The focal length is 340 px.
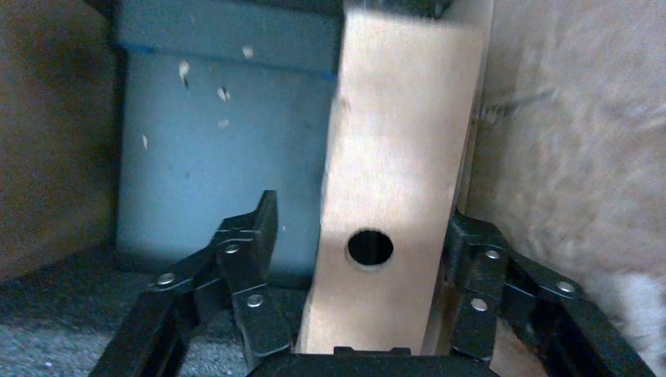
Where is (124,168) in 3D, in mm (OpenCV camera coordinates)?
(-163, -18, 263)

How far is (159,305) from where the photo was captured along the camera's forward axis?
0.283ft

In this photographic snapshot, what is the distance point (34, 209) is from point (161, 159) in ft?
0.295

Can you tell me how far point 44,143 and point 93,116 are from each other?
49 millimetres

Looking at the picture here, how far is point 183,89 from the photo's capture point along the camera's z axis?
0.253m

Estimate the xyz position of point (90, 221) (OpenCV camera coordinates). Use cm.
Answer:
(-21.0, 2.5, 29.1)

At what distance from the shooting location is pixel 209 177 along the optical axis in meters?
0.268

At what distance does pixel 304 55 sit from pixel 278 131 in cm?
6.0

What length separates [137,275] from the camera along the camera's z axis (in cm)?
26.6

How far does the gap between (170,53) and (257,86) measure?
0.212 feet

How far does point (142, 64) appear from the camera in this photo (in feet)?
0.813

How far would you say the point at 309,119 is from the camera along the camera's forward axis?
26.5cm

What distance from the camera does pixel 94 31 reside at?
10.62 inches

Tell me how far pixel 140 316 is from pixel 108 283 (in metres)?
0.199

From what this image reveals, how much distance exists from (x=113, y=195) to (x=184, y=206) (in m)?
0.068

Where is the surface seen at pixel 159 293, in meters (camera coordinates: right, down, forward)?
(-0.047, 0.027, 0.091)

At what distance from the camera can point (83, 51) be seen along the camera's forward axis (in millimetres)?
262

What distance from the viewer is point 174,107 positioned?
0.256 m
